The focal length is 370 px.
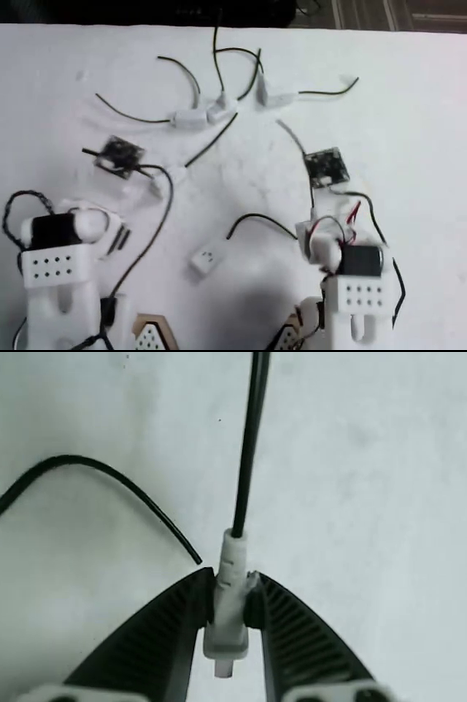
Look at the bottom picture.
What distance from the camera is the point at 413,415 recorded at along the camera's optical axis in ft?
0.646

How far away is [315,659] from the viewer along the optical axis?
91 millimetres

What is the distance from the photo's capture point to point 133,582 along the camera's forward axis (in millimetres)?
186

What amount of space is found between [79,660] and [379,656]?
0.500ft

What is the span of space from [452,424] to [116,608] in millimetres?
200

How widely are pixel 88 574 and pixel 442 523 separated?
18.6 centimetres

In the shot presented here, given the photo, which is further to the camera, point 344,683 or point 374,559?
point 374,559

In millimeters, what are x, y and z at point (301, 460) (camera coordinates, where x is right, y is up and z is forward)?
(35, 35, 192)

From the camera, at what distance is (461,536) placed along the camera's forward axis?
19.9 centimetres

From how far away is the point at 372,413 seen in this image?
0.195 meters

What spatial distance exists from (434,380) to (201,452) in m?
0.131

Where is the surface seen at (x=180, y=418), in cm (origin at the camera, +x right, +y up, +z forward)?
(-2.6, 5.3, 18.7)

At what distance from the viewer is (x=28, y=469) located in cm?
18.2

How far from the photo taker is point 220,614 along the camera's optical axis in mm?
127

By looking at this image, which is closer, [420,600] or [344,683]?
[344,683]

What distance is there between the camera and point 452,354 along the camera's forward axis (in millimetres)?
198

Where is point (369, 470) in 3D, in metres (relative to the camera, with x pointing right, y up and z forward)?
(0.072, 0.030, 0.195)

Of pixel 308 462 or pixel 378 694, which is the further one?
pixel 308 462

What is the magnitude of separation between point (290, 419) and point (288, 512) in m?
0.047

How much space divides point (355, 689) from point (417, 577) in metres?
0.140

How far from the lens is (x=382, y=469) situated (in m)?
0.196
